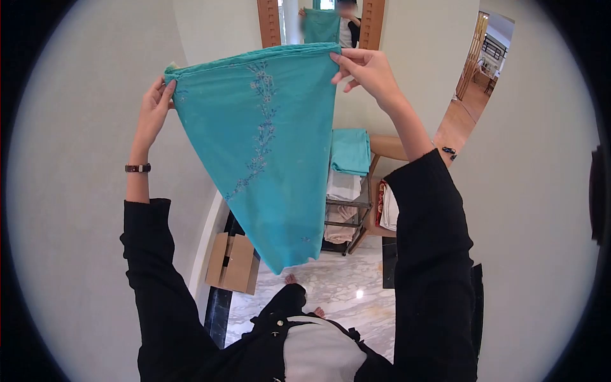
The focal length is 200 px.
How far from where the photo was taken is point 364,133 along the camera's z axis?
101.5cm

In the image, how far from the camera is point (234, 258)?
48.70 inches

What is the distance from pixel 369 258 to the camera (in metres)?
1.474

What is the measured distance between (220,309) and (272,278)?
52.0 centimetres

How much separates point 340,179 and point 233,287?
95.7cm

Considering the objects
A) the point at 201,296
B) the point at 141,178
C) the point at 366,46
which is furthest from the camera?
the point at 201,296

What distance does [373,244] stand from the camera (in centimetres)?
154.1

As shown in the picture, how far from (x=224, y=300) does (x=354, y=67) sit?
167.2cm

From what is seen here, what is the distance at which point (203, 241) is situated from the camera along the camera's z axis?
1260 millimetres

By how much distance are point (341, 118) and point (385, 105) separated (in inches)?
36.02

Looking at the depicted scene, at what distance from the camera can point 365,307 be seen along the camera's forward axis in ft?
4.213

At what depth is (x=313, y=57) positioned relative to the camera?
0.255m

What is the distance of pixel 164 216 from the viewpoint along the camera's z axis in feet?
1.028

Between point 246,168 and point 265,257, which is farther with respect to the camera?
point 265,257

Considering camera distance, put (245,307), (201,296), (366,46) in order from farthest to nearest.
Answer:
(245,307), (201,296), (366,46)

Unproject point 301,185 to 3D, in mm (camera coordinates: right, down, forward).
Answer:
(-10, -23, 543)

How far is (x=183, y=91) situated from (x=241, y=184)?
0.949 feet

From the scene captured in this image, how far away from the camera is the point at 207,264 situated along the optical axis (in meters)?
1.232

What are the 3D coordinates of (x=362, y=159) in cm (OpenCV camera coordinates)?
(27.5, -16.8, 91.4)

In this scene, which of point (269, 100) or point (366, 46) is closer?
point (269, 100)

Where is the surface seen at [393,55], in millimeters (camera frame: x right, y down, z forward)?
(871, -1371, 1436)

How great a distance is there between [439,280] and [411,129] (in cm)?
23.3

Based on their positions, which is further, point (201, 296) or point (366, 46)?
point (201, 296)
